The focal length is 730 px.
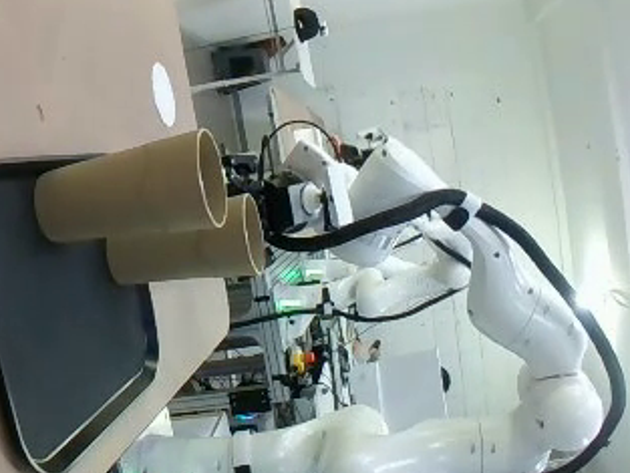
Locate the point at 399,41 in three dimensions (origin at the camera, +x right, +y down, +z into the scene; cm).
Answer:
(63.8, -145.6, 530.5)

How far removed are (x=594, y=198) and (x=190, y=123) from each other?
162.85 inches

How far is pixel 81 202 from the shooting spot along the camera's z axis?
0.59m

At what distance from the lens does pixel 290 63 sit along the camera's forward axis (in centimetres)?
431.1

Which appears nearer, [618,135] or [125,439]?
[125,439]

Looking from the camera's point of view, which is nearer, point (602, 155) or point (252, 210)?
point (252, 210)

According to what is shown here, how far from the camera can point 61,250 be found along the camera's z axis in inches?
25.65

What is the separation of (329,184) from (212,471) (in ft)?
1.56

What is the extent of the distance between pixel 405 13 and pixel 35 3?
4.82 meters

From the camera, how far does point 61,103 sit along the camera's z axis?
2.287 ft

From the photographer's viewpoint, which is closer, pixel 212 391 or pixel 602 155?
pixel 212 391

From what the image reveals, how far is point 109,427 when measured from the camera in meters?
0.67

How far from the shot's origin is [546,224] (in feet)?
17.62

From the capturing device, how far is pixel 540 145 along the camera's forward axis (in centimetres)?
531.7

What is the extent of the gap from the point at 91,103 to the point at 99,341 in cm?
26.6

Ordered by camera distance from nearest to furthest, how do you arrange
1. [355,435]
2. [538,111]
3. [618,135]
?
[355,435] < [618,135] < [538,111]

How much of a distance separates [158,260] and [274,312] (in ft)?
5.67

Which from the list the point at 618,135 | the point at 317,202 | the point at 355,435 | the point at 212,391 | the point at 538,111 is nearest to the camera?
the point at 317,202

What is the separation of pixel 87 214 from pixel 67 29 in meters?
0.26

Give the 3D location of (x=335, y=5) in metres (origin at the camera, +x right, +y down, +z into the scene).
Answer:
(0.149, -1.547, 4.726)

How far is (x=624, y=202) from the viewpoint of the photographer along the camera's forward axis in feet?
13.16

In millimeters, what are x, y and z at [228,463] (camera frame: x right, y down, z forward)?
(-128, 342, 1058)

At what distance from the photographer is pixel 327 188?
0.91 m
